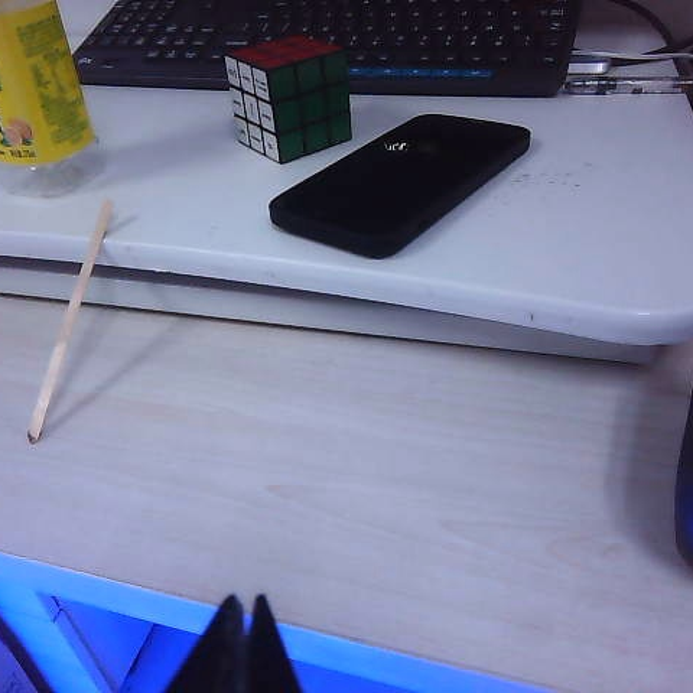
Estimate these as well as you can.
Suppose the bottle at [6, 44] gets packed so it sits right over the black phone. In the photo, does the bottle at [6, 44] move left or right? right
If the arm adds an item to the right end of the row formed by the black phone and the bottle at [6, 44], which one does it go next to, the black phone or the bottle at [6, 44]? the black phone
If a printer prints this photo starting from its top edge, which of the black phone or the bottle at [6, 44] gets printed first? the bottle
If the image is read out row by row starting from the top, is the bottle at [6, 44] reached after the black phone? no
